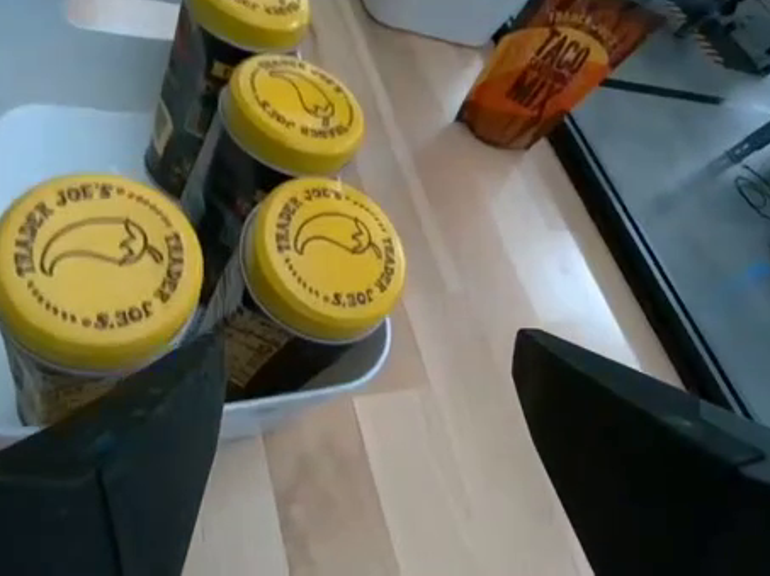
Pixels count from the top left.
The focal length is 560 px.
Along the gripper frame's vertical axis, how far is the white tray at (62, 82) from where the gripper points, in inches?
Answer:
up 1.8 in
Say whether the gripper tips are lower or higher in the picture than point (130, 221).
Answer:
lower
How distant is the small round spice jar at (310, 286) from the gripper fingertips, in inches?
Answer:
1.7 in
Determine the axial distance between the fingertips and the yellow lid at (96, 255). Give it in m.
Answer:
0.026 m
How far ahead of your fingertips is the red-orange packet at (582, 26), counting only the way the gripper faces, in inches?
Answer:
11.1 in
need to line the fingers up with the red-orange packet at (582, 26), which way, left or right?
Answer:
right
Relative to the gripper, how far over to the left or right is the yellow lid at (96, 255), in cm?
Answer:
left 6.2 cm
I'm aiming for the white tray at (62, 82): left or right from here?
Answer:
left
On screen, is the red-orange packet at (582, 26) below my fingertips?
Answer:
no
